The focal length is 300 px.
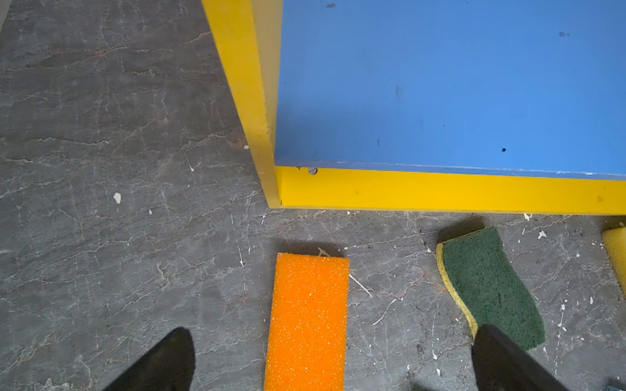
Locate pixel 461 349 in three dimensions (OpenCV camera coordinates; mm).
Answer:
(148, 142, 300)

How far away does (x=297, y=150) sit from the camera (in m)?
0.183

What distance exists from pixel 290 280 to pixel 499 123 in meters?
0.208

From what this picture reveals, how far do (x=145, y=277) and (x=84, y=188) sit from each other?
0.340 ft

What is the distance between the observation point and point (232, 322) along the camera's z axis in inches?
11.61

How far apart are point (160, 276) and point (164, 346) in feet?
0.775

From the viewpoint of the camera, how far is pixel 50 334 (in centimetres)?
28.7

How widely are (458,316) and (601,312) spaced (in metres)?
0.166

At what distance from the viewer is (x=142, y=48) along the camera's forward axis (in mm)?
349

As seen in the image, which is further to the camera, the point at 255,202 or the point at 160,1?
the point at 160,1

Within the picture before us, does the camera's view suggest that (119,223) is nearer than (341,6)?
No

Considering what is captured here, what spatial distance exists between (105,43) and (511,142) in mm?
413

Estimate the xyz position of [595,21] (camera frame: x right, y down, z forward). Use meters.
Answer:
(0.228, -0.132, 0.221)

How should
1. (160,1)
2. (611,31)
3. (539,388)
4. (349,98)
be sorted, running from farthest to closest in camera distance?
1. (160,1)
2. (611,31)
3. (349,98)
4. (539,388)

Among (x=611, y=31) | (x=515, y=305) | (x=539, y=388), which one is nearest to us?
(x=539, y=388)

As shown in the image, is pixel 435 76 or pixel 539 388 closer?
pixel 539 388

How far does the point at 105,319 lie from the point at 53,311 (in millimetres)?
44

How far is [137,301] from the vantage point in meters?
0.295

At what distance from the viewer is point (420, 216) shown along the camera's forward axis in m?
0.327

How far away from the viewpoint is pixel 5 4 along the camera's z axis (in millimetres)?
354

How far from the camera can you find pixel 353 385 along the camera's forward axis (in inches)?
11.38

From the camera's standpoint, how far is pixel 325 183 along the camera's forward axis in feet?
1.037

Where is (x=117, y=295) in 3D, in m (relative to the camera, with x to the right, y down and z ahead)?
(-0.175, 0.083, 0.295)
